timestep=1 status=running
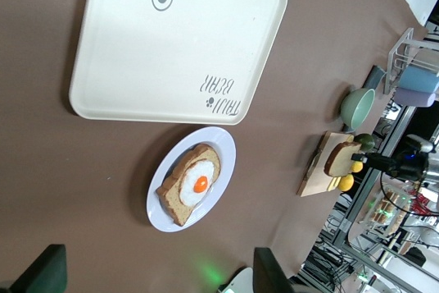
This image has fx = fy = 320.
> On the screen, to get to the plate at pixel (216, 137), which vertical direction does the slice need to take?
Up.
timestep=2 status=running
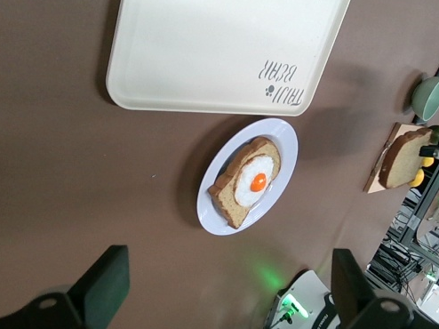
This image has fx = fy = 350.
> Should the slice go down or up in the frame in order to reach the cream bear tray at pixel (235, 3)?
Up.
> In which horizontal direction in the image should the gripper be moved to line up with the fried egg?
Right.
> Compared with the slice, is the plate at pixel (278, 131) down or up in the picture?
Up.
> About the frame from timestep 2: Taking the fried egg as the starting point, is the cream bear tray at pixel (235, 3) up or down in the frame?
Up.
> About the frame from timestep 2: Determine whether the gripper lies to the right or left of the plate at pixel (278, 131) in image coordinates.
Left.
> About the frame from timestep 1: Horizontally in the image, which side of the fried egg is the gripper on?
Left.
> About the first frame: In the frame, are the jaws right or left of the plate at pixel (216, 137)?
Left.
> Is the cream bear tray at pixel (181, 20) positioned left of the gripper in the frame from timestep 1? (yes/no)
No.
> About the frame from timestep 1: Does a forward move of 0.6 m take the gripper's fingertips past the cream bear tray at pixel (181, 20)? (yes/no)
Yes.
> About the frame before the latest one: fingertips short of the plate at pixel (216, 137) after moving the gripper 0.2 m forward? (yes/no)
Yes.
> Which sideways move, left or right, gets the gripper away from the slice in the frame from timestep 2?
Right.
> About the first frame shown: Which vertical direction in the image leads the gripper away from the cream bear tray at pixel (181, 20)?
Down.
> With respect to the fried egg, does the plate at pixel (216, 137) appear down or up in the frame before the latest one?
Up.
